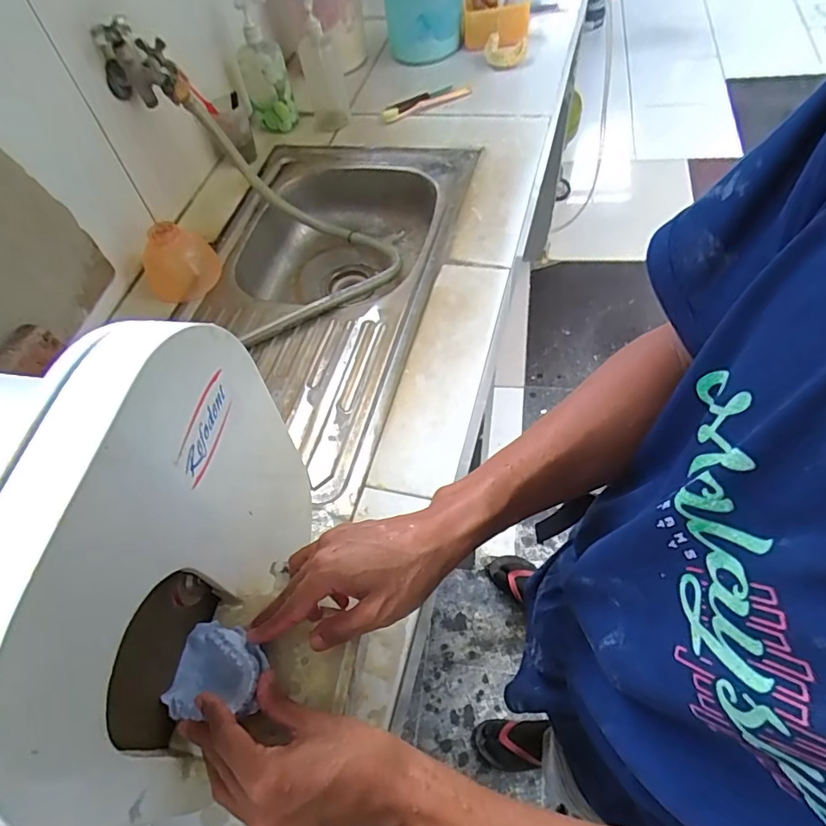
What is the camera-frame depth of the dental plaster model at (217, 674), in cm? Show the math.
Edges: (242, 629), (174, 720)
Actual span across the line of sight ≈ 8.1 cm
Span in the image = sqrt((242 - 174)^2 + (720 - 629)^2) = 114 px
Focal length ≈ 520 px
Distance = focal length * actual span / span in the image = 520 * 8.1 / 114 = 36.9 cm
